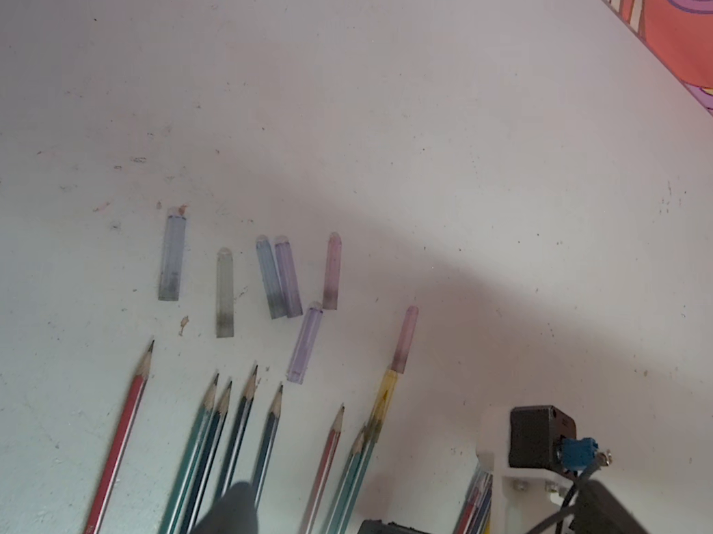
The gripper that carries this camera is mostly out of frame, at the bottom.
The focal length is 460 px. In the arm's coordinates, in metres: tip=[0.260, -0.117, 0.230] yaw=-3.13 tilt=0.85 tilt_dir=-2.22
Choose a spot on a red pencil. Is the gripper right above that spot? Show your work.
Red pencil: pixel (141, 373)
Going straight down, the gripper lands at: (206, 394)
Gap right in the image ≈ -0.035 m
Gap up in the image ≈ 0.012 m
Image right, in the arm's axes = (cos(yaw), sin(yaw)) = (cos(-3.13), sin(-3.13)) = (-1.000, -0.012)
Image up, in the arm's axes = (-sin(yaw), cos(yaw)) = (0.012, -1.000)
Move = gap right * image right + gap up * image up = -0.035 * (-1.000, -0.012) + 0.012 * (0.012, -1.000) = (0.035, -0.012) m
Target = tip + move = (0.260, -0.117) + (0.035, -0.012) = (0.295, -0.129) m
Distance to move = sqrt(0.035^2 + (-0.012)^2) = 0.037 m
Lined up (within 0.02 m)? 0.037 >= 0.02, so no
